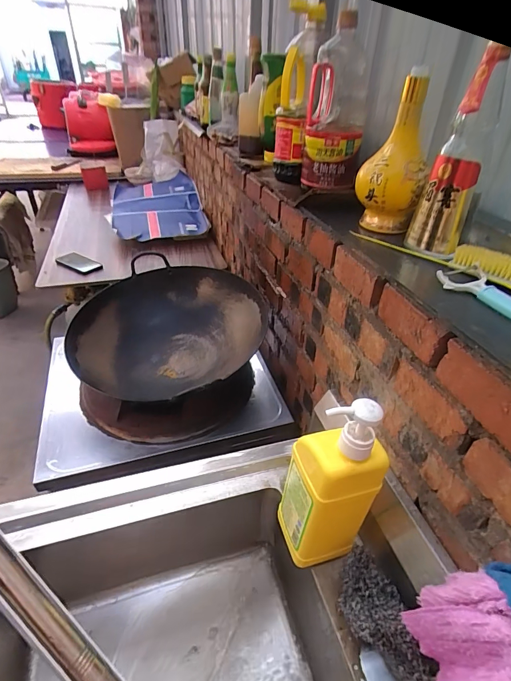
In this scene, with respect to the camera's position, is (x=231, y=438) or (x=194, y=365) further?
(x=194, y=365)

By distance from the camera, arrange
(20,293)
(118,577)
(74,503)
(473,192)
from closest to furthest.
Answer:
(473,192) → (74,503) → (118,577) → (20,293)

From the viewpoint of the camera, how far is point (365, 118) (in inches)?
28.28

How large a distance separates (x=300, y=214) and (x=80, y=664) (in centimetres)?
67.7

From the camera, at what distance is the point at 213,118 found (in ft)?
4.51

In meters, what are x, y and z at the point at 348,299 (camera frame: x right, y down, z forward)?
(0.140, -0.061, 0.555)

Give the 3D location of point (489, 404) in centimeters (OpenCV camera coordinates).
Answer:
(21.8, 6.0, 33.9)

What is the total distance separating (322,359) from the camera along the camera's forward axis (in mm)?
668

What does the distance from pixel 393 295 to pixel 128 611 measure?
662mm

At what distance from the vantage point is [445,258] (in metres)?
0.50

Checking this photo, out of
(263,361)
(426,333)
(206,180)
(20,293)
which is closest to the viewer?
(426,333)

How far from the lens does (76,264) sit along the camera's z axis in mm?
1253

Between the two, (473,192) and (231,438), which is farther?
(231,438)

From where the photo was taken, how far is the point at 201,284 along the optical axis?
1005 mm

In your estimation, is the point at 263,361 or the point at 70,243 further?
the point at 70,243

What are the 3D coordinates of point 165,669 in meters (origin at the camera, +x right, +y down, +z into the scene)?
(-0.138, 0.506, 0.571)

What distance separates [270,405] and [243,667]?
0.46 meters

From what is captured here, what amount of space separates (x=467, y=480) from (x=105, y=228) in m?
1.52

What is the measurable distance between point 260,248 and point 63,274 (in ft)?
2.28

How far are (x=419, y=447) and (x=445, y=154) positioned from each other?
0.37 metres

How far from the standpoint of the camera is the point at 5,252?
2.25 m

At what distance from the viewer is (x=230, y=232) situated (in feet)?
3.86

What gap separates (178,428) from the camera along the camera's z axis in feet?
2.59
